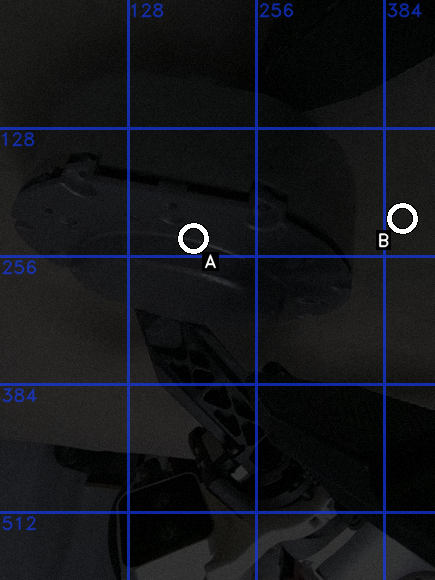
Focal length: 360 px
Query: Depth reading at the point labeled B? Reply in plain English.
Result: The camera is 11.4 cm from the point labeled B.
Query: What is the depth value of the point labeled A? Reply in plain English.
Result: It's about 8.0 cm away.
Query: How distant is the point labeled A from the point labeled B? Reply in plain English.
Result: It comes to 7.5 cm.
